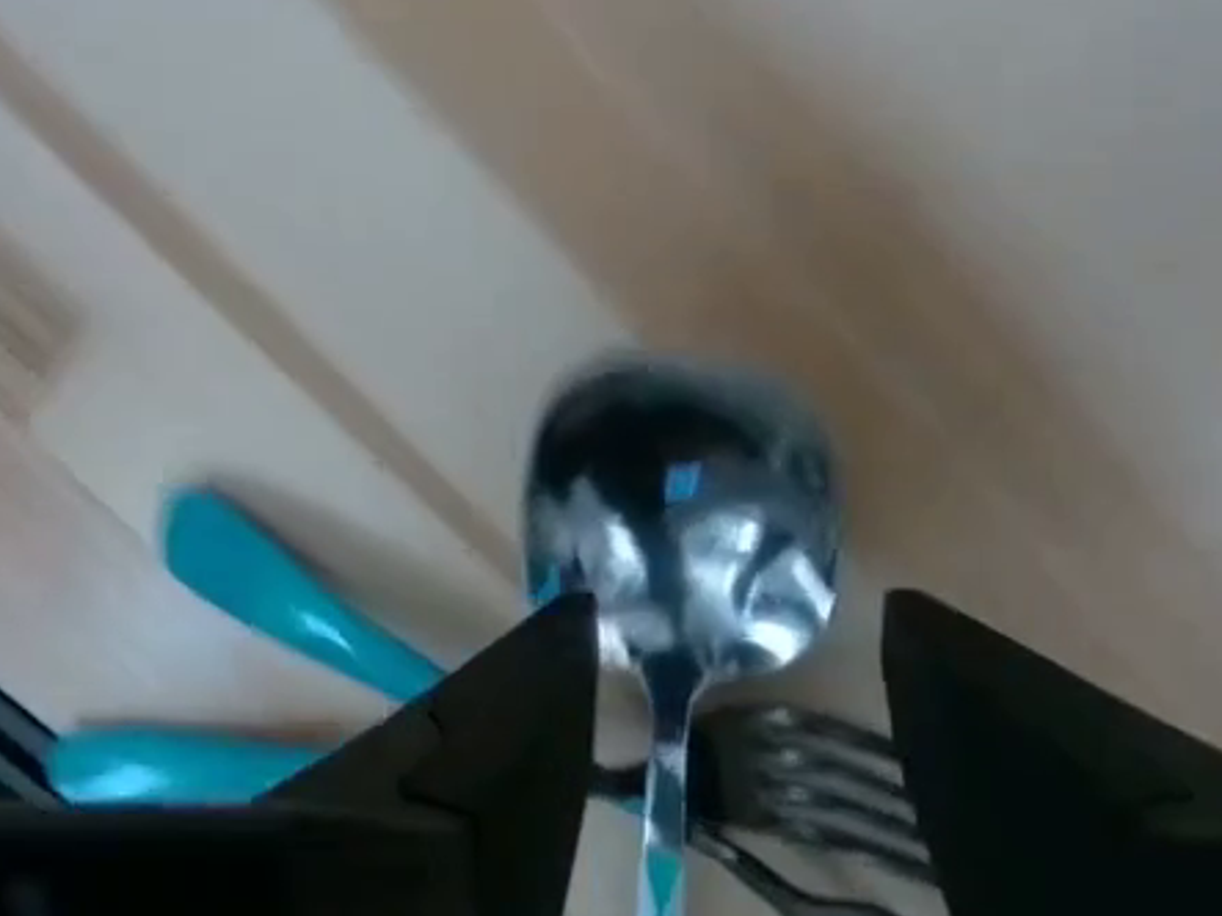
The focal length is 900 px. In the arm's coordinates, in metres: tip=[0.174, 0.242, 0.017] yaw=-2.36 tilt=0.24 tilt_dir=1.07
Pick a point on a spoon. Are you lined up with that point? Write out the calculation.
Spoon: at (685, 539)
Spot straight below the gripper: (754, 605)
Gap right in the picture ≈ -0.009 m
Gap up in the picture ≈ 0.008 m
Picture right, in the arm's axes = (cos(yaw), sin(yaw)) = (cos(-2.36), sin(-2.36)) = (-0.710, -0.704)
Picture up, in the arm's axes = (-sin(yaw), cos(yaw)) = (0.704, -0.710)
Move = gap right × picture right + gap up × picture up = -0.009 × (-0.710, -0.704) + 0.008 × (0.704, -0.710) = (0.012, 0.001) m
New position = tip + move = (0.174, 0.242) + (0.012, 0.001) = (0.186, 0.243) m
Distance to move = √(0.012² + 0.001²) = 0.012 m
Lined up (within 0.02 m)? 0.012 < 0.02, so yes
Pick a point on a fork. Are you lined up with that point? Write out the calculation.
Fork: at (793, 776)
Spot straight below the gripper: (754, 605)
Gap right in the picture ≈ 0.006 m
Gap up in the picture ≈ -0.040 m
Picture right, in the arm's axes = (cos(yaw), sin(yaw)) = (cos(-2.36), sin(-2.36)) = (-0.710, -0.704)
Picture up, in the arm's axes = (-sin(yaw), cos(yaw)) = (0.704, -0.710)
Move = gap right × picture right + gap up × picture up = 0.006 × (-0.710, -0.704) + (-0.040) × (0.704, -0.710) = (-0.032, 0.024) m
New position = tip + move = (0.174, 0.242) + (-0.032, 0.024) = (0.142, 0.266) m
Distance to move = √((-0.032)² + 0.024²) = 0.040 m
Lined up (within 0.02 m)? 0.040 ≥ 0.02, so no
